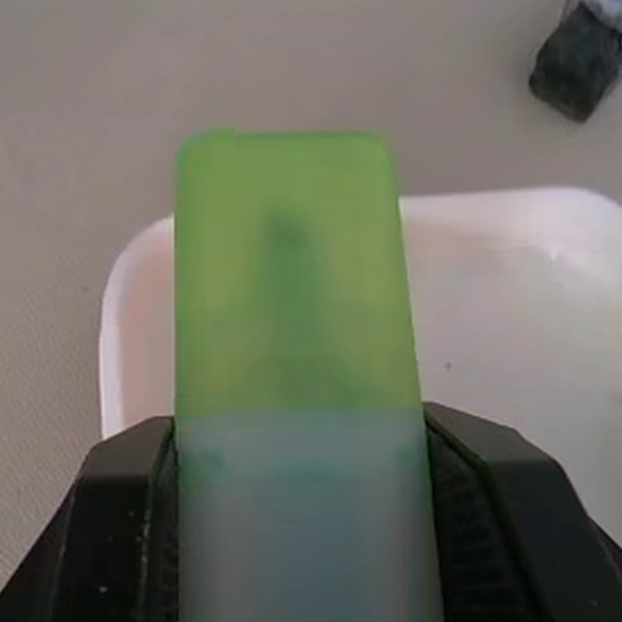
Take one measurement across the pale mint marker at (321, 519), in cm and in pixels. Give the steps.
Actual span ≈ 2.3 cm
Edges: (182, 519), (428, 519)
Span in pixels = 428 - 182 = 246 px
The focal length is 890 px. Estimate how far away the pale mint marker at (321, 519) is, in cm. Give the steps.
Depth = focal length * actual span / span in pixels = 890 * 2.3 / 246 = 8.3 cm
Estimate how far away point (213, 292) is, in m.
0.094
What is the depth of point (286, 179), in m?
0.099
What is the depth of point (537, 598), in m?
0.061
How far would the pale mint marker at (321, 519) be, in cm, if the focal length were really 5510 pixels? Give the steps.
Depth = focal length * actual span / span in pixels = 5510 * 2.3 / 246 = 51.5 cm
